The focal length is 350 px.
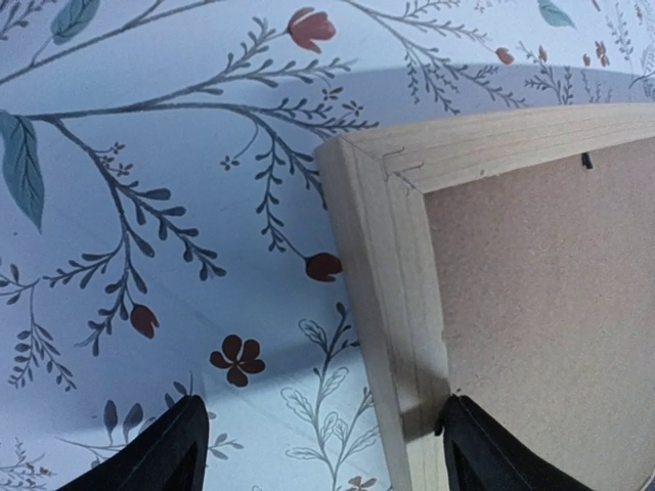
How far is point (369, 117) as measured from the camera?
0.338ft

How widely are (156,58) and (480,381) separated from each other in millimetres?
154

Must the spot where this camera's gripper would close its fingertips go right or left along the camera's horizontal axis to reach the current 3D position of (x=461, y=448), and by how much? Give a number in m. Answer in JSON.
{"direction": "right", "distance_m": 0.037}

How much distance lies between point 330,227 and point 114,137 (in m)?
0.069

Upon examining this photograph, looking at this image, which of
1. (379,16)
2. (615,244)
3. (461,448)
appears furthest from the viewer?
(615,244)

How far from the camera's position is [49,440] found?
8.5cm

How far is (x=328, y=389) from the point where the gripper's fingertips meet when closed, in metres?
0.017

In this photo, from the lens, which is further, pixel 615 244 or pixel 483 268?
pixel 615 244

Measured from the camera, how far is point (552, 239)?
11.9cm

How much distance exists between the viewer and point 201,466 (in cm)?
8.4

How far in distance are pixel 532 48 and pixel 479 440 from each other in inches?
5.99

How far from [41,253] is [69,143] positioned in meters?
0.034

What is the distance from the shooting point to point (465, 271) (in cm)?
10.8

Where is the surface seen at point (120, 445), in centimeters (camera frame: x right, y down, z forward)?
(-7.1, 7.1, 9.3)

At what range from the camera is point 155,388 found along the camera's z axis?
95 mm

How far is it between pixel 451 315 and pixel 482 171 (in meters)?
0.048

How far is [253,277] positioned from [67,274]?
2.28 inches

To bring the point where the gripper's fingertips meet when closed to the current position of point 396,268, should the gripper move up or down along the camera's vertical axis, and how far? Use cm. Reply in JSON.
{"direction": "up", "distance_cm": 4.5}

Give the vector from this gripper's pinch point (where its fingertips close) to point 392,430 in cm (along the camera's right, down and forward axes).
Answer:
(2.1, 0.9, 0.6)

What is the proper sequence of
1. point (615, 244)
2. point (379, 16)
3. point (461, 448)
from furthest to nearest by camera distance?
1. point (615, 244)
2. point (379, 16)
3. point (461, 448)

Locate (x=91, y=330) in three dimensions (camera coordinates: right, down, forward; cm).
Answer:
(-7.1, 2.7, 8.8)

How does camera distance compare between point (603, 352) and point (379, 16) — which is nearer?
point (379, 16)

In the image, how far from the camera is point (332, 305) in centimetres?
10.7

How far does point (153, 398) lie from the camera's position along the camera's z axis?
9.5cm

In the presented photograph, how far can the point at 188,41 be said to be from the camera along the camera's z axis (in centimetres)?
8.6

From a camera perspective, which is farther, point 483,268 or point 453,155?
point 483,268

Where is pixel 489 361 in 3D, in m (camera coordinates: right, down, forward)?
(0.062, 0.045, 0.115)
